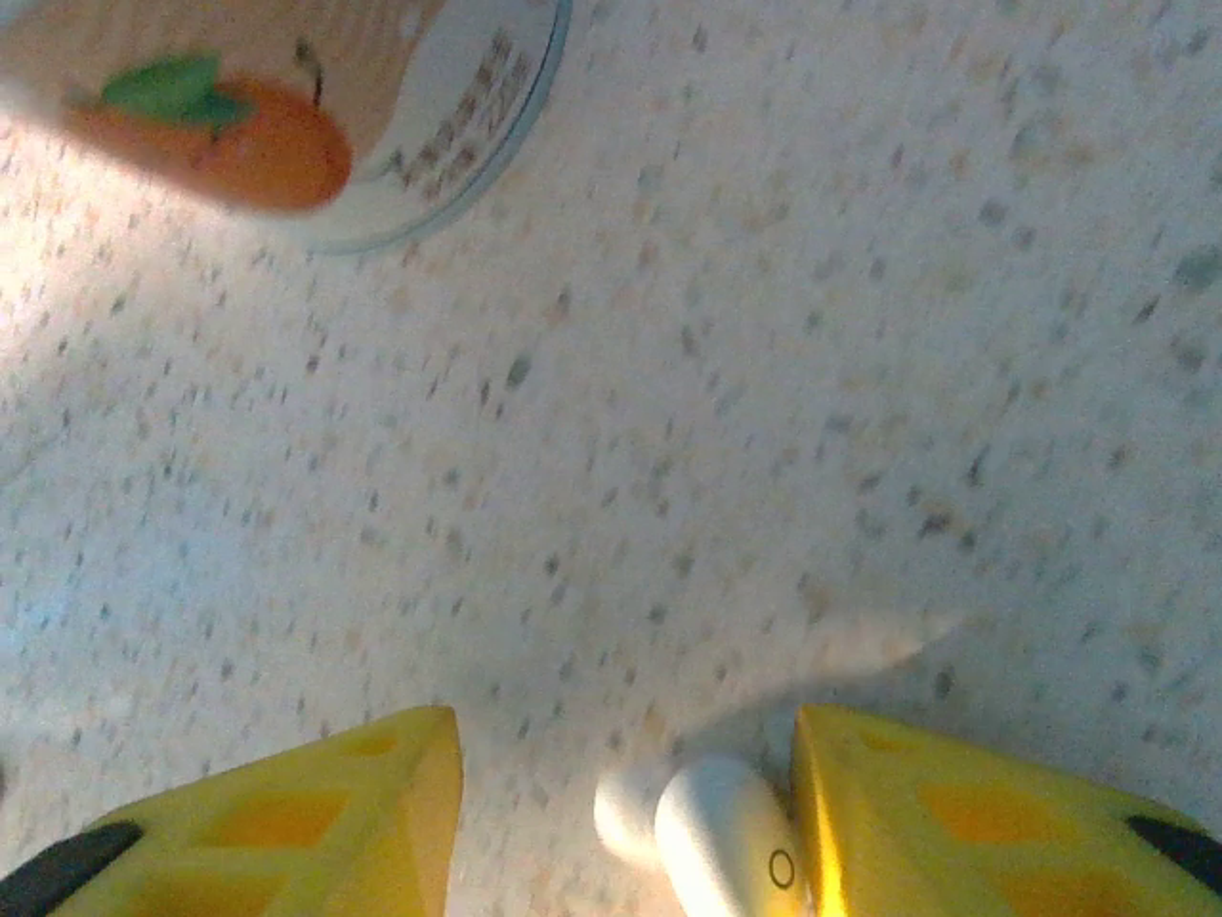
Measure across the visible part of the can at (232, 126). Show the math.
True size: about 6.0 cm
Endpoints: (54, 126), (529, 126)
Apparent size = 529 - 54 = 475 px
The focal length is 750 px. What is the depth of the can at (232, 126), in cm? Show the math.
Depth = focal length * true size / apparent size = 750 * 6.0 / 475 = 9.5 cm
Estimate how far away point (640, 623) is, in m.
0.104
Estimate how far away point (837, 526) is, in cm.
9.5
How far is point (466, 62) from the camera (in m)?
0.100
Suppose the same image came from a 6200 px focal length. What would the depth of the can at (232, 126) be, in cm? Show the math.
Depth = focal length * true size / apparent size = 6200 * 6.0 / 475 = 78.3 cm
